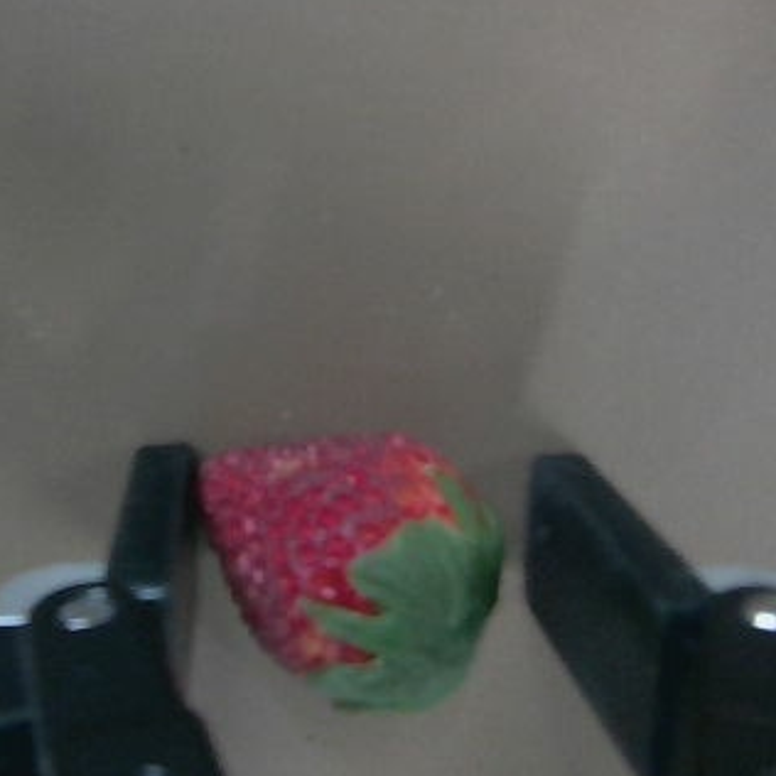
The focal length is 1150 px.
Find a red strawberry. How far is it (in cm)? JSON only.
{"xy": [357, 546], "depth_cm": 12.1}
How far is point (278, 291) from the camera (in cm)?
13.9
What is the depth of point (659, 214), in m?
0.133
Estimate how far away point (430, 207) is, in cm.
13.4
